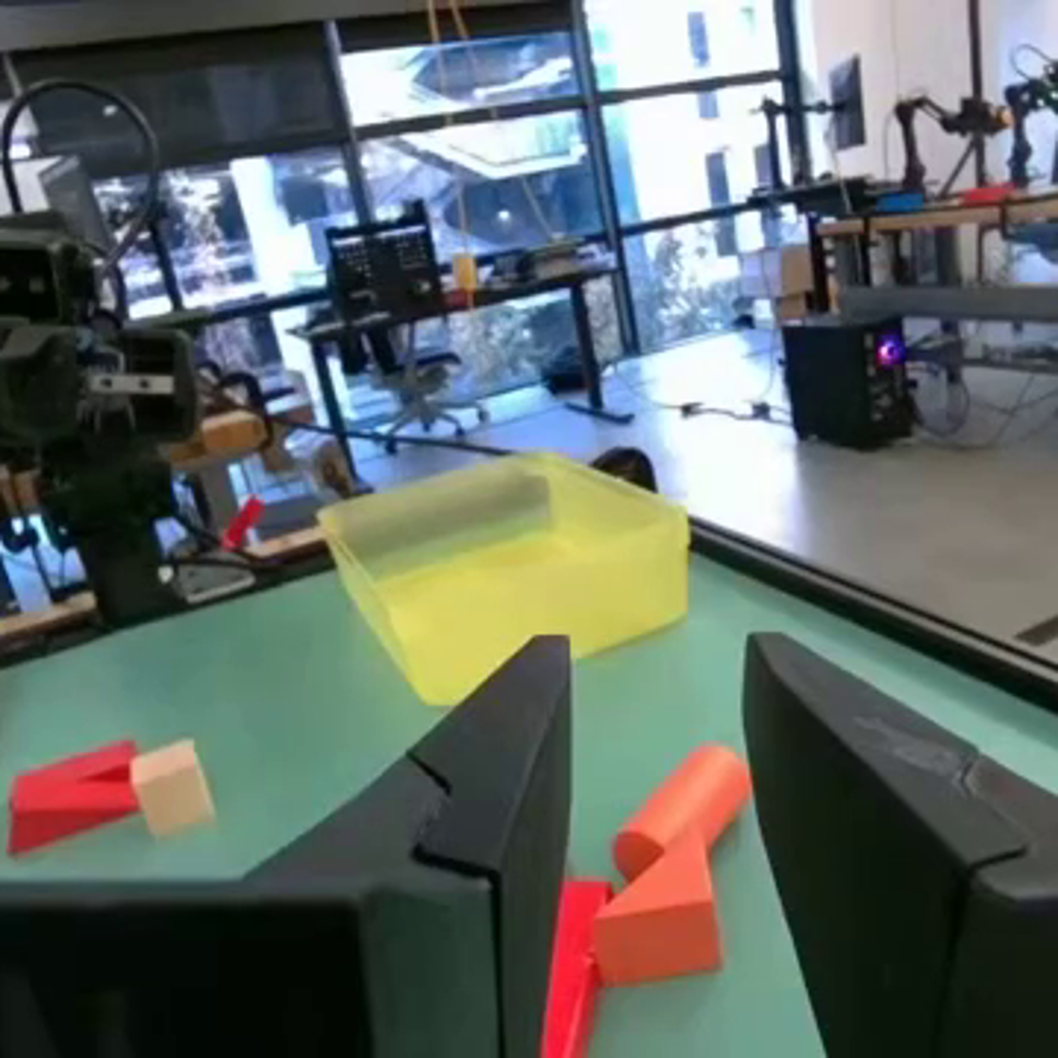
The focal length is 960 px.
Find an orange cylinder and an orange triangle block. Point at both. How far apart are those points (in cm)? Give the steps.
Orange cylinder: at (695, 803), depth ~ 36.6 cm
Orange triangle block: at (656, 927), depth ~ 31.4 cm
Difference across the image ~ 3.1 cm
Depth difference = 36.6 - 31.4 = 5.2 cm
Distance = sqrt(difference across the image**2 + depth difference**2) = sqrt(3.1**2 + 5.2**2) = 6.1 cm
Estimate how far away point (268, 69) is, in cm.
438.4
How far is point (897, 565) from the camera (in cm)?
278.0
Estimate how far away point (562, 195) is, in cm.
480.3
